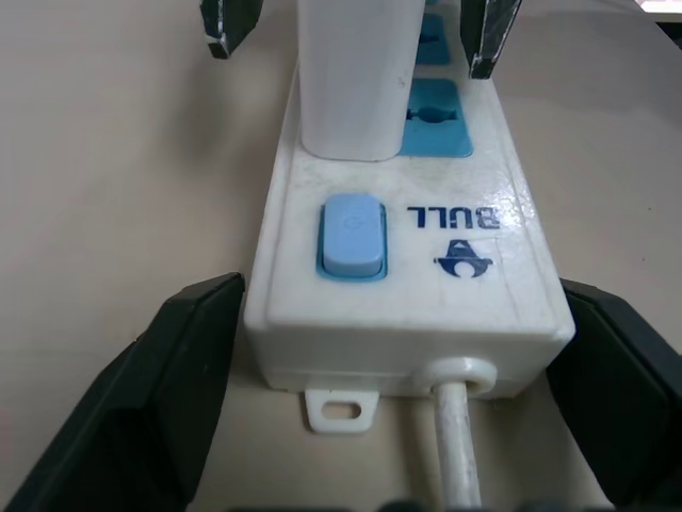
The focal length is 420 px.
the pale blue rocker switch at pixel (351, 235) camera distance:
8 centimeters
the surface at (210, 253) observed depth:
12 centimeters
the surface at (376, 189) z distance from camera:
9 centimeters
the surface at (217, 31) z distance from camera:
9 centimeters
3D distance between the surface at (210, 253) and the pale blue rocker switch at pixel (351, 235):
6 centimeters
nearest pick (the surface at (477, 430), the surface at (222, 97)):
the surface at (477, 430)
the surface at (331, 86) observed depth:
8 centimeters
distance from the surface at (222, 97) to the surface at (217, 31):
8 centimeters
